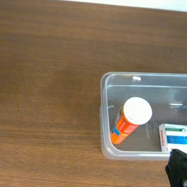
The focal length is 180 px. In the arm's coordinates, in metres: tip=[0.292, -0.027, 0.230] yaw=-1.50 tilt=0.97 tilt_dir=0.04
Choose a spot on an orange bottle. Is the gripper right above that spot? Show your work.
Orange bottle: at (130, 121)
Going straight down, the gripper lands at: (74, 186)
Gap right in the image ≈ 0.063 m
Gap up in the image ≈ 0.065 m
Image right, in the arm's axes = (cos(yaw), sin(yaw)) = (cos(-1.50), sin(-1.50)) = (0.071, -0.997)
Image up, in the arm's axes = (-sin(yaw), cos(yaw)) = (0.997, 0.071)
Move = gap right × image right + gap up × image up = 0.063 × (0.071, -0.997) + 0.065 × (0.997, 0.071) = (0.069, -0.058) m
Goal = tip + move = (0.292, -0.027) + (0.069, -0.058) = (0.361, -0.085) m
Length of the move = √(0.069² + (-0.058)²) = 0.090 m
Lined up (within 0.02 m)? 0.090 ≥ 0.02, so no
